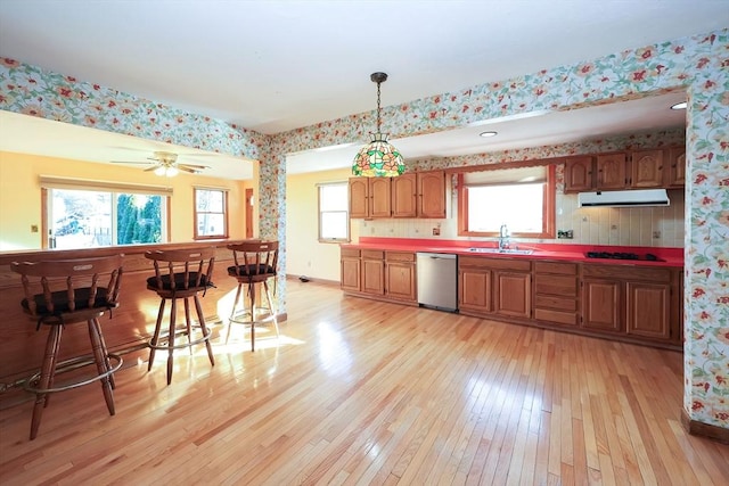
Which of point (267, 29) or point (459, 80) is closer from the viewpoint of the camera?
point (267, 29)

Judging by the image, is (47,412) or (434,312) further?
(434,312)

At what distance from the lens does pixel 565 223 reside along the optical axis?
14.0 feet

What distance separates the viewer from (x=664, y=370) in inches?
110

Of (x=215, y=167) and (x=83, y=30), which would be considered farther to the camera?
(x=215, y=167)

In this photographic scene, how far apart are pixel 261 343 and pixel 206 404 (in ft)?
3.63

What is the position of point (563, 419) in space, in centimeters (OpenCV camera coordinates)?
(127, 113, 207)

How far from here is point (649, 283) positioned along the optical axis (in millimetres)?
3309

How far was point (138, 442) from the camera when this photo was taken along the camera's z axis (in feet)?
6.10

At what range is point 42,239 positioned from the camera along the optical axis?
502 cm

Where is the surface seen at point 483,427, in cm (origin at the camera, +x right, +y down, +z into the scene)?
(74, 114, 200)

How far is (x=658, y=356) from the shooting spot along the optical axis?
3086 millimetres

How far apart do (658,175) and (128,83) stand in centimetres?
518

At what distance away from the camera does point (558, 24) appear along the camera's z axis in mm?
1842

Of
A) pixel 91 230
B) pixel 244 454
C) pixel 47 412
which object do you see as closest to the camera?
pixel 244 454

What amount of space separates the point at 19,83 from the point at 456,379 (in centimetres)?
386

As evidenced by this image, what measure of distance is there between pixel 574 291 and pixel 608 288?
318 millimetres

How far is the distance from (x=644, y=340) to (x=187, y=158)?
6726 mm

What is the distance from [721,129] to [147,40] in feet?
11.2

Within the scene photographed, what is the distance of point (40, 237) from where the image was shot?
5.00 metres

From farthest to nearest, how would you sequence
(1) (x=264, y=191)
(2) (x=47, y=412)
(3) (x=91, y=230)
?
1. (3) (x=91, y=230)
2. (1) (x=264, y=191)
3. (2) (x=47, y=412)

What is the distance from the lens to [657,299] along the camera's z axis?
10.8 feet

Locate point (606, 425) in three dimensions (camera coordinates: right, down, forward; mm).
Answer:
(1505, 1133, 2014)
